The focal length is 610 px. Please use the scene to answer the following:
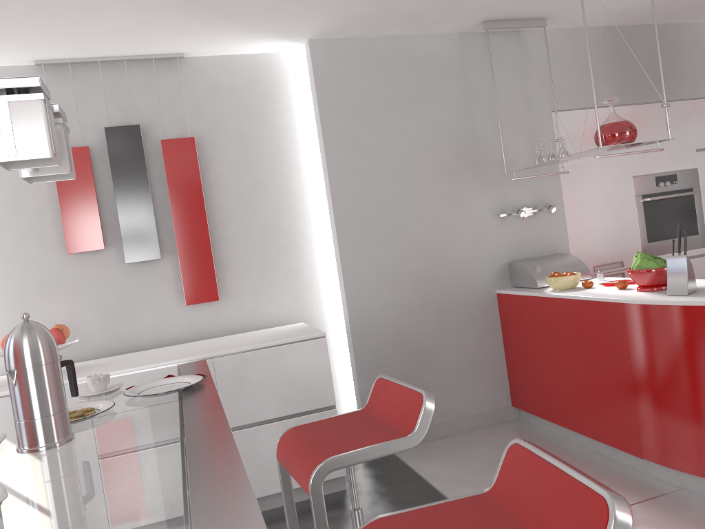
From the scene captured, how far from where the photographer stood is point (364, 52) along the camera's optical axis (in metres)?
3.83

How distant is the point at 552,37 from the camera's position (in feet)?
13.9

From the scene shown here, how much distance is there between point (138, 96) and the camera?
144 inches

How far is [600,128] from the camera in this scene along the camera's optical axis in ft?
10.6

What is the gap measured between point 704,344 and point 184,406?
2.20 metres

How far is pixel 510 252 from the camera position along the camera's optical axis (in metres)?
4.12

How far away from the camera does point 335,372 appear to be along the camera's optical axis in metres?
3.99

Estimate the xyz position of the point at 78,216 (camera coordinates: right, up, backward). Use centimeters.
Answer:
(-157, 27, -350)

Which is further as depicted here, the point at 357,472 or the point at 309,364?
the point at 357,472

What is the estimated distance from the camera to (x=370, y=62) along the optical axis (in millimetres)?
3844

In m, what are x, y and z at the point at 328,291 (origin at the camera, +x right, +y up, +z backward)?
(-0.15, -0.18, -3.98)

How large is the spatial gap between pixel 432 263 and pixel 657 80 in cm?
223

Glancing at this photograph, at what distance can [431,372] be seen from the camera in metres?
3.95

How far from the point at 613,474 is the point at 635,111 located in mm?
2652

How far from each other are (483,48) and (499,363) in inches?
82.9

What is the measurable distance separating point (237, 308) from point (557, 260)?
6.87 ft

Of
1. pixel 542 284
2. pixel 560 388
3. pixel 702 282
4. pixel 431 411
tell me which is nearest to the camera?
pixel 431 411

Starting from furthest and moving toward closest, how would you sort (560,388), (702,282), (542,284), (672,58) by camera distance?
(672,58) → (542,284) → (560,388) → (702,282)

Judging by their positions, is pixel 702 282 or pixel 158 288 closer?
pixel 702 282

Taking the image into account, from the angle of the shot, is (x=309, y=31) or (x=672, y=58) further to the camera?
(x=672, y=58)

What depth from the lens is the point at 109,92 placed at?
3.61 m

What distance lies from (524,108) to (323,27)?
150cm

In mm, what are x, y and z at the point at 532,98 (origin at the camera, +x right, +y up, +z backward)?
(1231, 1137, -4176)
